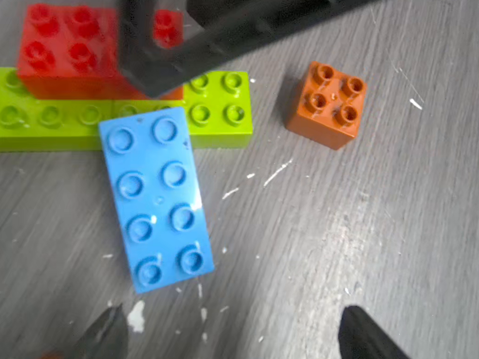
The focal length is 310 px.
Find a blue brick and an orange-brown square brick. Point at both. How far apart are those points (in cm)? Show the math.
Blue brick: at (146, 142), depth: about 11.7 cm
Orange-brown square brick: at (326, 117), depth: about 15.5 cm
Offset in the image plane: about 8.0 cm
Depth offset = 15.5 - 11.7 = 3.8 cm
Straight-line distance = sqrt(offset in the image plane^2 + depth offset^2) = sqrt(8.0^2 + 3.8^2) = 8.9 cm
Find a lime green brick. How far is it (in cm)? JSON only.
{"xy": [1, 121], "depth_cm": 12.6}
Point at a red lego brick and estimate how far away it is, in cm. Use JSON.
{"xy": [69, 36], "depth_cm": 12.3}
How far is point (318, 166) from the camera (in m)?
0.17
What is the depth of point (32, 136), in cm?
13.0
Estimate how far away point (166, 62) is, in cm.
8.7
